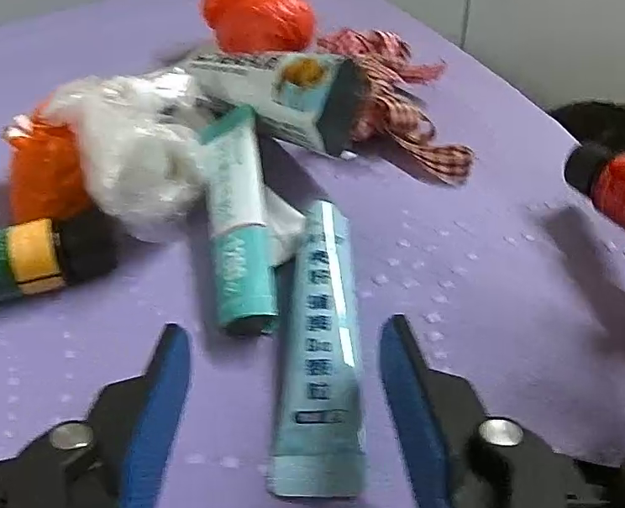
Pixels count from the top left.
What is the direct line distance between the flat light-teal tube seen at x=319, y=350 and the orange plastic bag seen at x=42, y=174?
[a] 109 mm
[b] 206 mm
[a]

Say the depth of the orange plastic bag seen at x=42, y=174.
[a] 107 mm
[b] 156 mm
[b]

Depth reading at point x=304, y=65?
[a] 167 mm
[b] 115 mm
[a]

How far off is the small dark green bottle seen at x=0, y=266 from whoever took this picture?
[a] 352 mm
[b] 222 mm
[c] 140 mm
[c]

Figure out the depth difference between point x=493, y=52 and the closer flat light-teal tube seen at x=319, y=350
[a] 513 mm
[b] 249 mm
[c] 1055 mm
[a]

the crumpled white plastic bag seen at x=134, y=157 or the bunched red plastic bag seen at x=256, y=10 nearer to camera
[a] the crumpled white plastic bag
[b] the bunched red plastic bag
[a]

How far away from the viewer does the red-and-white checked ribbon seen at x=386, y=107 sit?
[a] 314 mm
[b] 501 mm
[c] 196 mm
[c]

